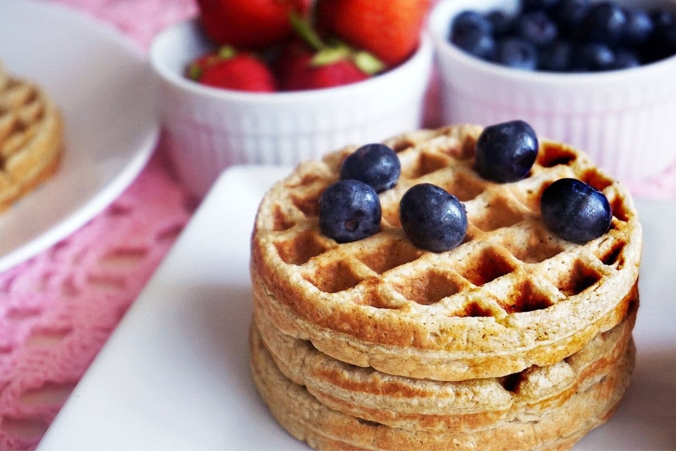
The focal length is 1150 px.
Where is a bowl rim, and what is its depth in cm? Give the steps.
Location: (284, 97)
Edges: (152, 68), (426, 76)
Apparent span = √((426 − 152)² + (76 − 68)²) = 274 px
True span ≈ 8.8 cm
Depth = focal length × true span / apparent span = 1150 × 8.8 / 274 = 36.9 cm
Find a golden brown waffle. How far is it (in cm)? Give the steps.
Location: (450, 288)
Edges: (250, 269), (637, 266)
Apparent span = √((637 − 250)² + (269 − 266)²) = 387 px
True span ≈ 9.3 cm
Depth = focal length × true span / apparent span = 1150 × 9.3 / 387 = 27.6 cm
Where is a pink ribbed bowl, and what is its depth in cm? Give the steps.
Location: (274, 115)
Edges: (162, 115), (422, 107)
Apparent span = √((422 − 162)² + (115 − 107)²) = 260 px
True span ≈ 8.5 cm
Depth = focal length × true span / apparent span = 1150 × 8.5 / 260 = 37.6 cm
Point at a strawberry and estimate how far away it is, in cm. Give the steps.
Location: (321, 62)
Edges: (279, 58), (383, 67)
Apparent span = √((383 − 279)² + (67 − 58)²) = 104 px
True span ≈ 3.5 cm
Depth = focal length × true span / apparent span = 1150 × 3.5 / 104 = 38.7 cm
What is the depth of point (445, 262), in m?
0.279
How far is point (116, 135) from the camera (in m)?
0.402
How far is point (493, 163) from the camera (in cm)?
29.6
